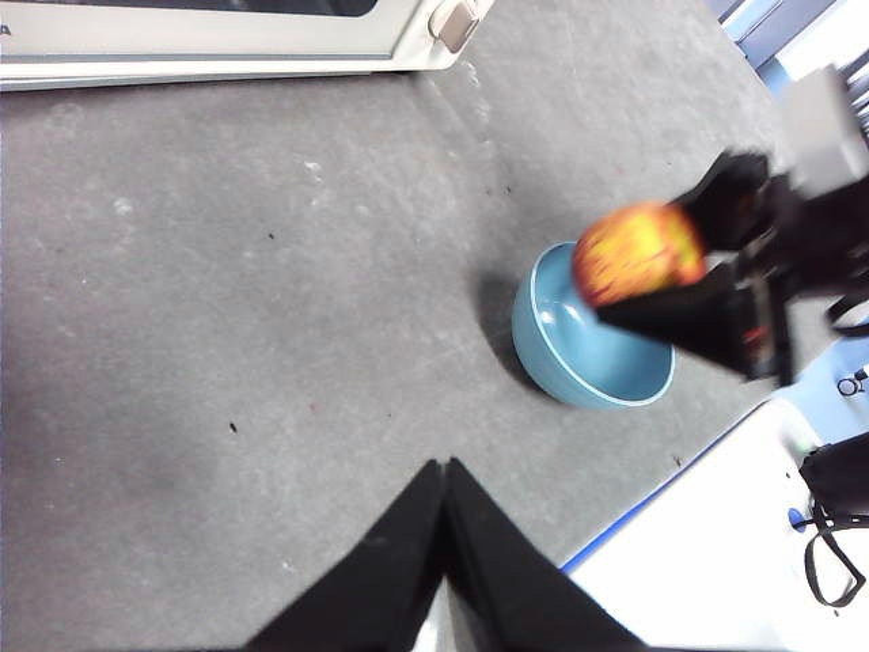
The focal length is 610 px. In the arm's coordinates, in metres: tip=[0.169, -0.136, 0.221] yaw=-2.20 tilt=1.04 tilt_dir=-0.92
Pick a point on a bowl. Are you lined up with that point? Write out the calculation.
Bowl: at (594, 345)
Going straight down, the gripper lands at: (241, 634)
Offset right in the picture ≈ 0.218 m
Offset up in the picture ≈ 0.208 m
Picture right, in the arm's axes = (cos(yaw), sin(yaw)) = (cos(-2.20), sin(-2.20)) = (-0.589, -0.808)
Picture up, in the arm's axes = (-sin(yaw), cos(yaw)) = (0.808, -0.589)
Move = offset right · picture right + offset up · picture up = 0.218 · (-0.589, -0.808) + 0.208 · (0.808, -0.589) = (0.040, -0.299) m
New position = tip + move = (0.169, -0.136) + (0.040, -0.299) = (0.209, -0.435) m
Distance to move = √(0.040² + (-0.299)²) = 0.302 m
Lined up (within 0.02 m)? 0.302 ≥ 0.02, so no
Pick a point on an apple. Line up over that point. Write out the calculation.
Apple: at (636, 256)
Going straight down, the gripper lands at: (241, 634)
Offset right in the picture ≈ 0.146 m
Offset up in the picture ≈ 0.172 m
Picture right, in the arm's axes = (cos(yaw), sin(yaw)) = (cos(-2.20), sin(-2.20)) = (-0.589, -0.808)
Picture up, in the arm's axes = (-sin(yaw), cos(yaw)) = (0.808, -0.589)
Move = offset right · picture right + offset up · picture up = 0.146 · (-0.589, -0.808) + 0.172 · (0.808, -0.589) = (0.053, -0.219) m
New position = tip + move = (0.169, -0.136) + (0.053, -0.219) = (0.222, -0.355) m
Distance to move = √(0.053² + (-0.219)²) = 0.225 m
Lined up to begin with (within 0.02 m)? 0.225 ≥ 0.02, so no
